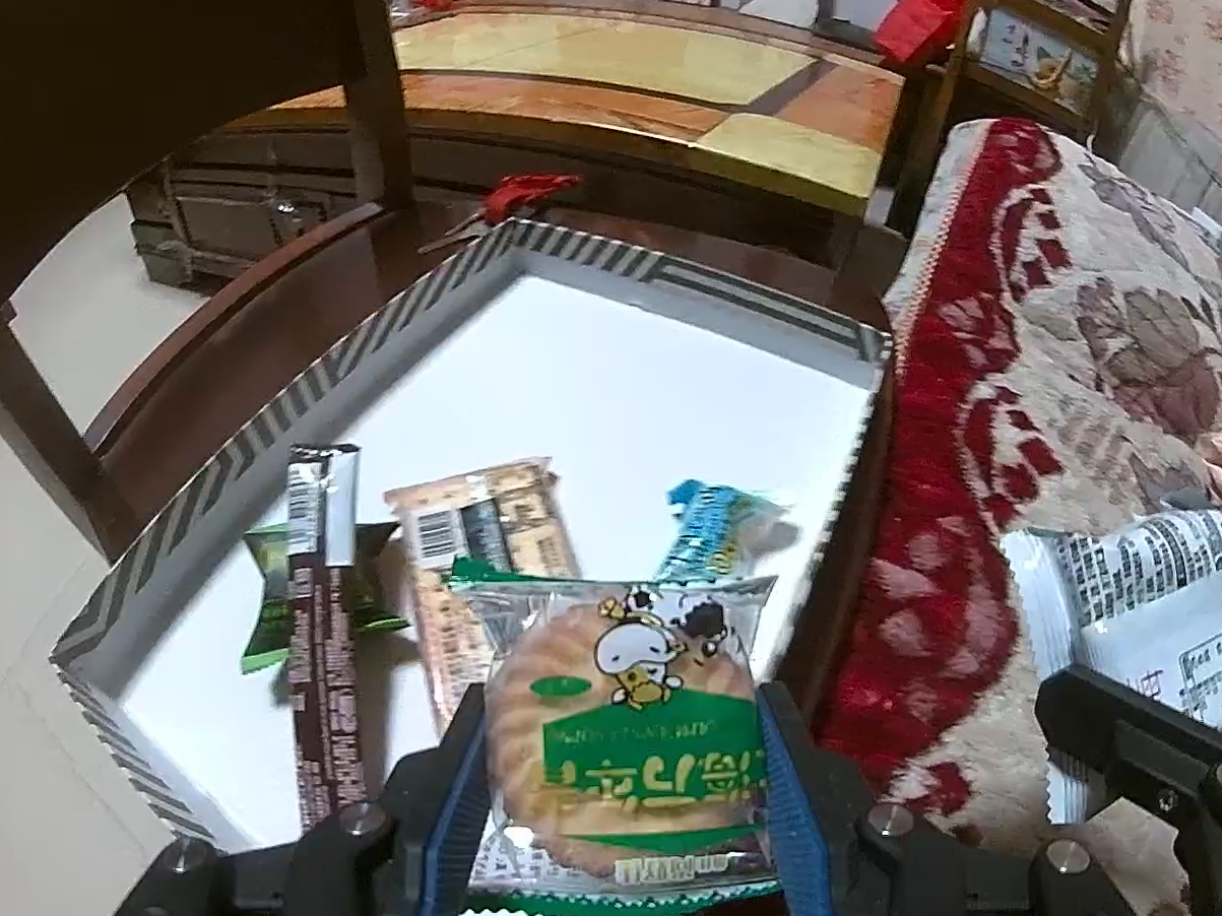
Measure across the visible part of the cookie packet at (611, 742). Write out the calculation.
Actual size ≈ 4.6 cm
Opposite edges: (487, 744), (760, 740)
Size in the image = √((760 − 487)² + (744 − 740)²) = 273 px
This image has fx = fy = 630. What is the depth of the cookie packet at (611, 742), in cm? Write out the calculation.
Depth = focal length × actual size ÷ size in the image = 630 × 4.6 ÷ 273 = 10.6 cm
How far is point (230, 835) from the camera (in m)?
0.155
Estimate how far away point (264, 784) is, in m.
0.173
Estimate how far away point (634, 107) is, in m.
0.523
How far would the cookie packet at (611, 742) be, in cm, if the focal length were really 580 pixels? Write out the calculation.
Depth = focal length × actual size ÷ size in the image = 580 × 4.6 ÷ 273 = 9.8 cm
